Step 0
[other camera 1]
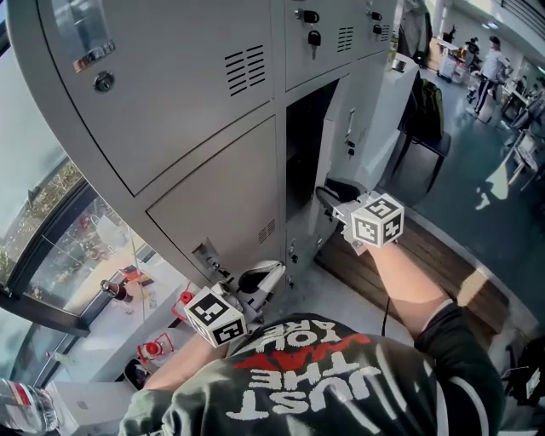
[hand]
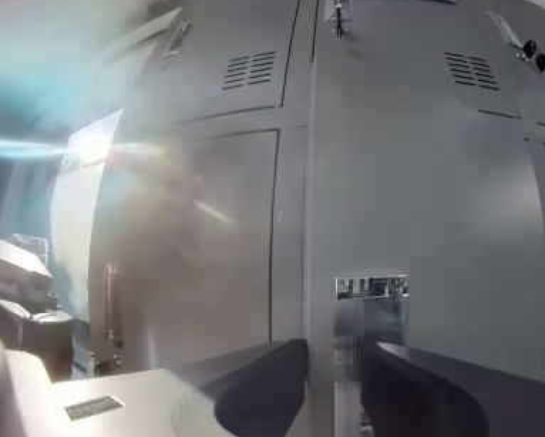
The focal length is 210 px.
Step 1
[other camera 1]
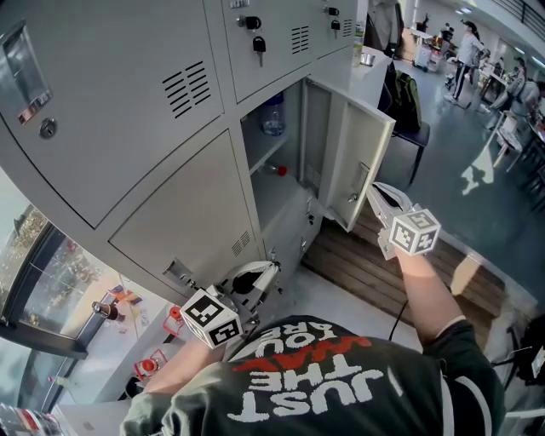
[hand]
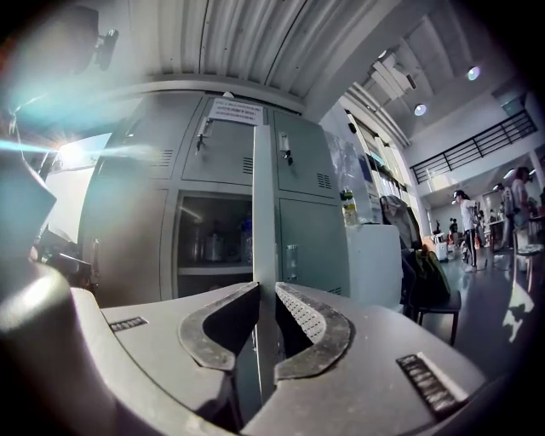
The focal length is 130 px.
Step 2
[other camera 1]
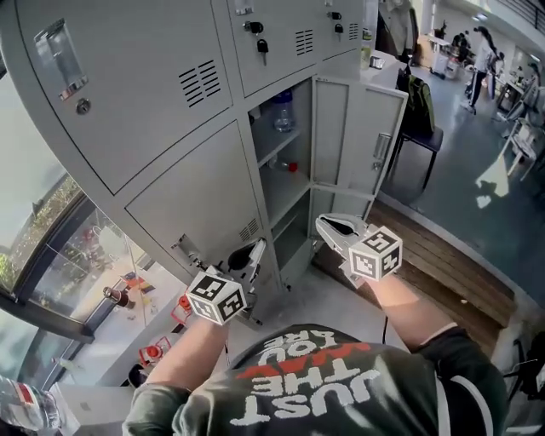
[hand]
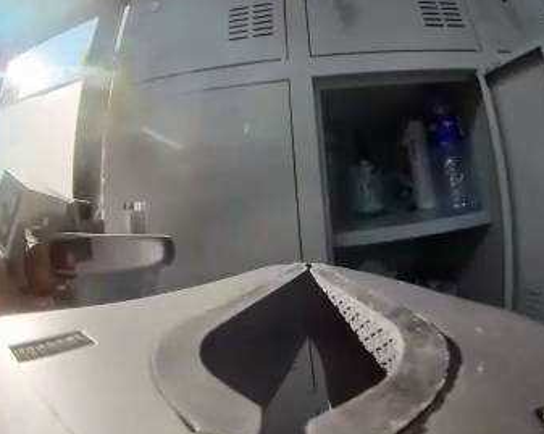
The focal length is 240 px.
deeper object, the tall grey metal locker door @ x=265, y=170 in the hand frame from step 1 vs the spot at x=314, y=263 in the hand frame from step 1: spot at x=314, y=263 in the hand frame from step 1
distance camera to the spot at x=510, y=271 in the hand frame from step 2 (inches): 9.8
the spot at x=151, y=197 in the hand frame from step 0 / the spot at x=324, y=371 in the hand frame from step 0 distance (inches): 10.6
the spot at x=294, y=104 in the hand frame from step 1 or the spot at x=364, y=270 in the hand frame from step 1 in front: spot at x=364, y=270 in the hand frame from step 1
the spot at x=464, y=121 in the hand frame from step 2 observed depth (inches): 11.8
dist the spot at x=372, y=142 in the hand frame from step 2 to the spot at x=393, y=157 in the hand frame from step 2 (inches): 2.2
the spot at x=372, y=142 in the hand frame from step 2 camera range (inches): 18.4
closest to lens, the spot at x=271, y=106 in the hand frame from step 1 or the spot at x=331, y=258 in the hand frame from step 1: spot at x=331, y=258 in the hand frame from step 1
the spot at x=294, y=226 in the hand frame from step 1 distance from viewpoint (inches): 15.8
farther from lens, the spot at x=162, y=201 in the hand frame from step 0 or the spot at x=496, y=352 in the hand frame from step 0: spot at x=162, y=201 in the hand frame from step 0
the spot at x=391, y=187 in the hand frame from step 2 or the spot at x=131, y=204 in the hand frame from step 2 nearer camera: spot at x=131, y=204 in the hand frame from step 2
